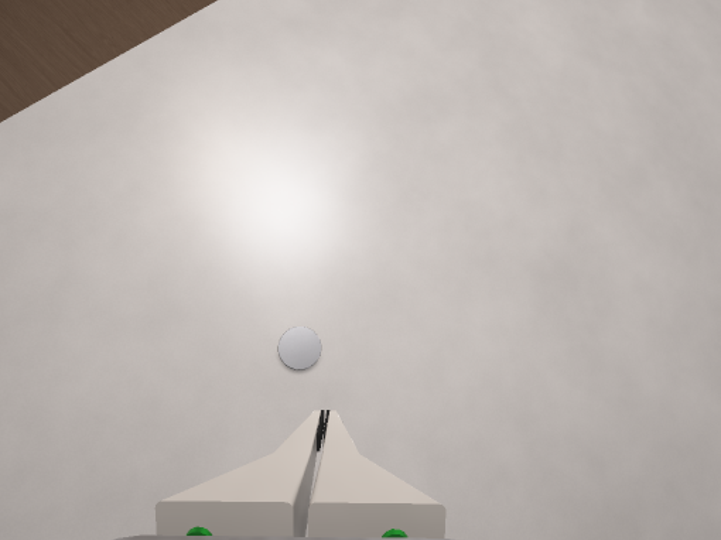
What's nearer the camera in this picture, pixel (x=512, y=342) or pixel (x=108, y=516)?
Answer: Pixel (x=108, y=516)
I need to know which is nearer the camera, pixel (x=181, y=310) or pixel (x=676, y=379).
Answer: Pixel (x=181, y=310)
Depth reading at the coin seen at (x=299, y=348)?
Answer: ~22.0cm
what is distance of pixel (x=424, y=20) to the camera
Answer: ~31.0cm
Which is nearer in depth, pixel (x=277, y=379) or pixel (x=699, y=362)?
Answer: Pixel (x=277, y=379)
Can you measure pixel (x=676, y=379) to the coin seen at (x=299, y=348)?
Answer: ~23.0cm
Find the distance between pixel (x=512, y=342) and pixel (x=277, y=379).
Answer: ~13.3cm
